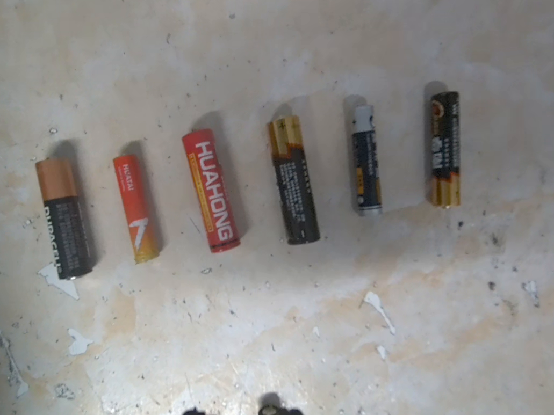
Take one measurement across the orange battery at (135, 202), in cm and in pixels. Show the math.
Actual size: about 4.2 cm
Edge pixels: (125, 156), (148, 260)
Apparent size = sqrt((148 - 125)^2 + (260 - 156)^2) = 107 px
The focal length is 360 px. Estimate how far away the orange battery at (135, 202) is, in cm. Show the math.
Depth = focal length * actual size / apparent size = 360 * 4.2 / 107 = 14.1 cm
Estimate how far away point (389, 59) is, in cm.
15.2
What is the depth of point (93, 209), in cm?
16.3
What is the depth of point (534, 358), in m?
0.157
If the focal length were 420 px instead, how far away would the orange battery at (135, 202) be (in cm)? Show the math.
Depth = focal length * actual size / apparent size = 420 * 4.2 / 107 = 16.5 cm
